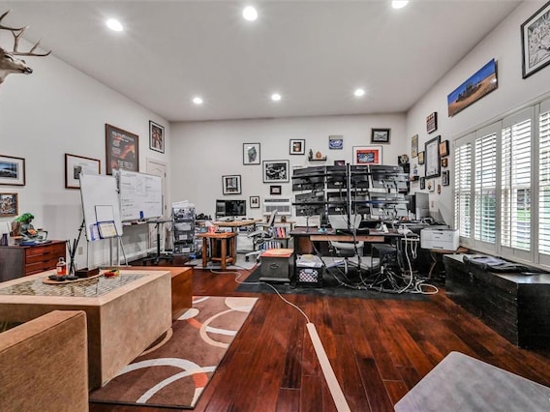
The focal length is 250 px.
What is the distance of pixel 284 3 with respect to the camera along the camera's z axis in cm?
257

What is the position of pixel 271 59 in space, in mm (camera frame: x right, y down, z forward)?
(-49, -2106, 3597)

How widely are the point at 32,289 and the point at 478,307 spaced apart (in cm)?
376

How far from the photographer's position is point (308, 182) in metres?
3.52

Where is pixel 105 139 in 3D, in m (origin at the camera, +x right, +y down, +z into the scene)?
(-3.00, -1.17, 4.41)

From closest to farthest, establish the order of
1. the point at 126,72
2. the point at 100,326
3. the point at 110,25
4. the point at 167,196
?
the point at 100,326 < the point at 110,25 < the point at 126,72 < the point at 167,196

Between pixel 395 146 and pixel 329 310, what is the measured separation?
459 centimetres

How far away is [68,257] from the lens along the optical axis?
11.7ft

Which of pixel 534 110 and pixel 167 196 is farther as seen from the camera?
pixel 167 196

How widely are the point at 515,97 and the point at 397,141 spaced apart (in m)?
3.18

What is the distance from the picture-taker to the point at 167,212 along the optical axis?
6376 mm

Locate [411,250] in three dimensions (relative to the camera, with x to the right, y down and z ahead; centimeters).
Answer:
(216, 71, 399)

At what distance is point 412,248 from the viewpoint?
12.4ft

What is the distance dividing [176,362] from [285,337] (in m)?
0.87

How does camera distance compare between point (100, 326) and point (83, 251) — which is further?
point (83, 251)

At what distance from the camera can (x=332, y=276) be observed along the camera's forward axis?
3967 mm

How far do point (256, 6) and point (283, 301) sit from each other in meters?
3.24

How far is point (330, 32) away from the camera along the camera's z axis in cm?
302

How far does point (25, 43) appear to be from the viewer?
3152mm

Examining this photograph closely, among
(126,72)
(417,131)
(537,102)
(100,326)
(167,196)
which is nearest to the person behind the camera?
(100,326)

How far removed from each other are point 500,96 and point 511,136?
1.84 feet

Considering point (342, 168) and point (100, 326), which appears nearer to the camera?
point (100, 326)

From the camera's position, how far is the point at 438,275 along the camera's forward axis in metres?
3.75
